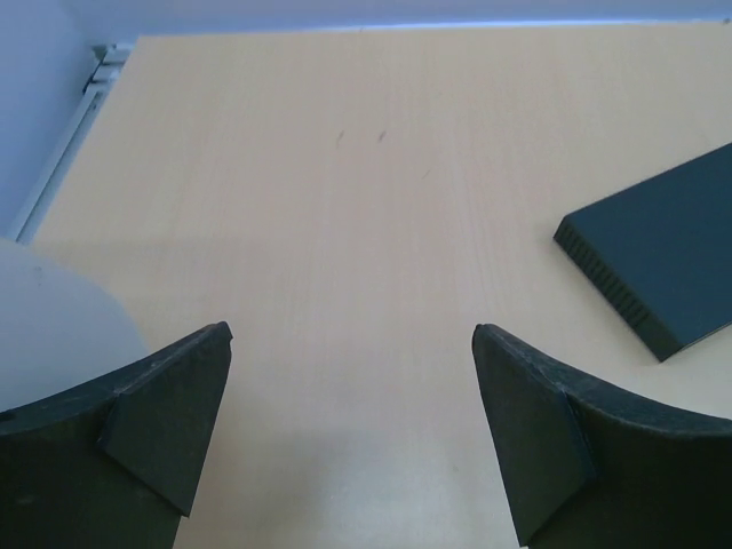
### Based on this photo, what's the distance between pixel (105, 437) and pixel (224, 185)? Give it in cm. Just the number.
28.0

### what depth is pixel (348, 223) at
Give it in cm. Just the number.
30.8

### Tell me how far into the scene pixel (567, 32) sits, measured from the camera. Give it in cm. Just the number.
41.8

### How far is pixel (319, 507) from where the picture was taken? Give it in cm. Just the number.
21.7

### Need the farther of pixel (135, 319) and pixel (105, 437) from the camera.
pixel (135, 319)

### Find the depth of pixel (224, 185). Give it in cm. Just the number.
33.4

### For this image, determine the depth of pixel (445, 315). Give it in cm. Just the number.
26.8

